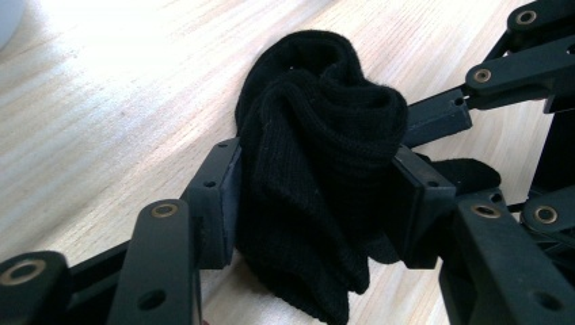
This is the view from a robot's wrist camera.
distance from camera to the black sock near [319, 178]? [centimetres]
Looks like 8.4 centimetres.
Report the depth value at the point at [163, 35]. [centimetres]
Around 10.6 centimetres.
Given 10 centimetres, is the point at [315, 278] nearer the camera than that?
yes
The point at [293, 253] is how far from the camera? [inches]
Depth: 3.3 inches.
